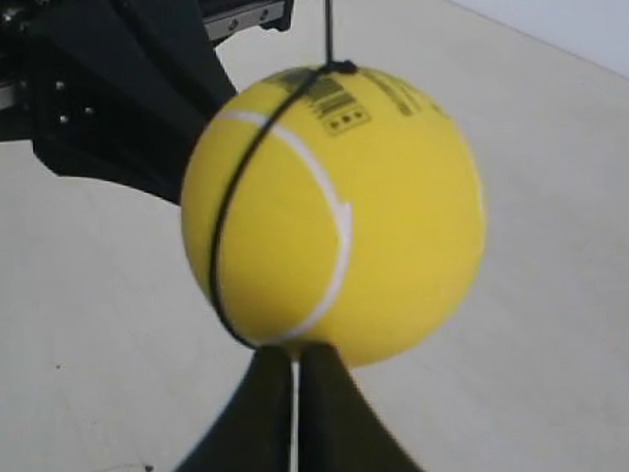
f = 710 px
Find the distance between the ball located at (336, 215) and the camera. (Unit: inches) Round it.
around 4 in
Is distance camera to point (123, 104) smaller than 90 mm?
no
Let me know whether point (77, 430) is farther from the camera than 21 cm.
yes
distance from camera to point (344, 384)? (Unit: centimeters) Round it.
around 10 cm
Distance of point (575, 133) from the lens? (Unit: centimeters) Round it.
around 55 cm
